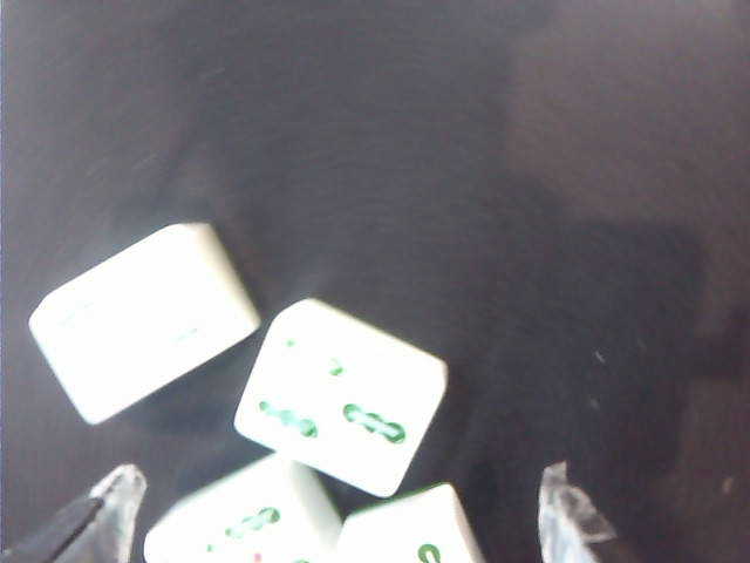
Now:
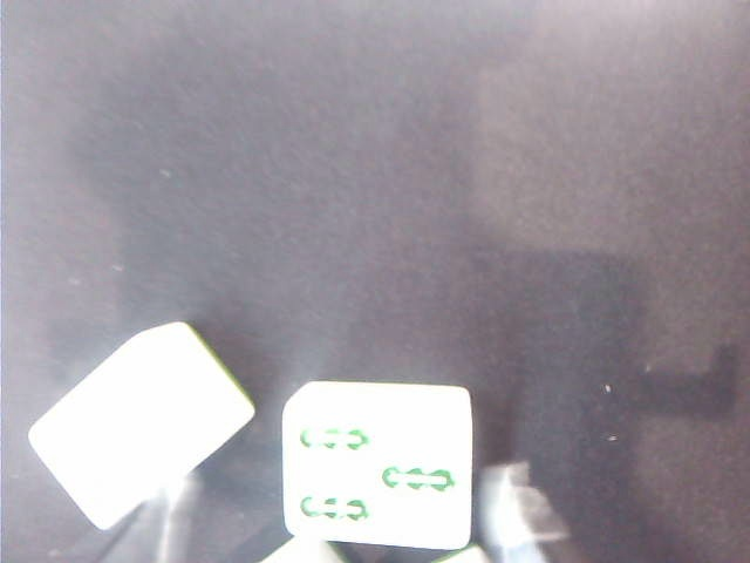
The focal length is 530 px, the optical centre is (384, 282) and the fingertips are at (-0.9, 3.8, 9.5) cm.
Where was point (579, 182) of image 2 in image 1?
[629, 151]
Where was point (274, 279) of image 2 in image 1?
[300, 198]
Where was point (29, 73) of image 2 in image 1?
out of view
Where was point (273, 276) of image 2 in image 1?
[300, 194]
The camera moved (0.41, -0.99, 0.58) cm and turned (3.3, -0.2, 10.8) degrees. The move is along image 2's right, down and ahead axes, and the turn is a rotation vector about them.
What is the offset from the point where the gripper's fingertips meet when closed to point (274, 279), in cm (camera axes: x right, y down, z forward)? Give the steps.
Same point in image 1: (300, 198)
Lens distortion: small
Without the rotation = (300, 198) rotated by (-3.3, 0.2, -10.8) degrees = (291, 246)
Parallax in y = 246 - 279 = -33 px
Pixels from centre = 246 - 282 = -36 px
Depth = (focal length * move down - pixels from centre * move ahead) / parallax = (530 * (-0.99) - (-36) * 0.58) / (-33) = (-524.7 - (-20.88)) / (-33) = -503.82 / (-33) = 15.3 cm
Right of the camera = (x - centre x) * depth / focal length = (274 - 384) * 15.3 / 530 = -3.2 cm
Down from the camera = (y - centre y) * depth / focal length = (279 - 282) * 15.3 / 530 = -0.1 cm
Offset = (right, down, depth) - fingertips = (-3.2, -0.1, 15.3) - (-0.9, 3.8, 9.5) = (-2.3, -3.9, 5.8) cm
Would closing now pinch that exact spot? no
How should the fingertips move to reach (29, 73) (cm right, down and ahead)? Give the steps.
Same point in image 1: out of view, so can't triangulate
Depth ~ 15.2 cm
Right of the camera = (x - centre x) * depth / focal length = (29 - 384) * 15.2 / 530 = -10.2 cm
Down from the camera = (y - centre y) * depth / focal length = (73 - 282) * 15.2 / 530 = -6.0 cm
Offset = (right, down, depth) - fingertips = (-10.2, -6.0, 15.2) - (-0.9, 3.8, 9.5) = (-9.3, -9.8, 5.7) cm
Would closing now pinch that exact spot? no
